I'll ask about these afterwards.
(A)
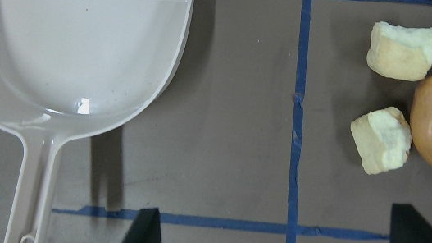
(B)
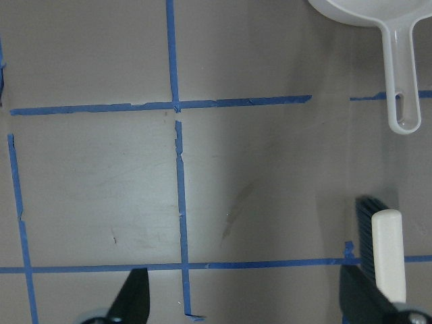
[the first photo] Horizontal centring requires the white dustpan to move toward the right.
